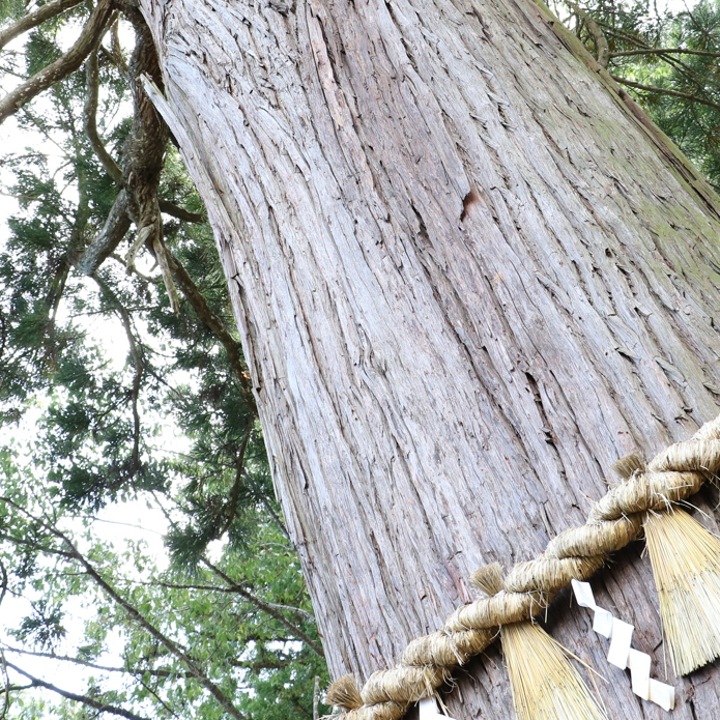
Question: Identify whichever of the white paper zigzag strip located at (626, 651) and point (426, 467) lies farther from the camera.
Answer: point (426, 467)

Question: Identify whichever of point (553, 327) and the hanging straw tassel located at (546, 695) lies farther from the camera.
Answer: point (553, 327)

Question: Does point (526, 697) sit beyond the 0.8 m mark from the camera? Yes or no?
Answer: yes

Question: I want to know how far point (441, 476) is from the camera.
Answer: about 83.5 in

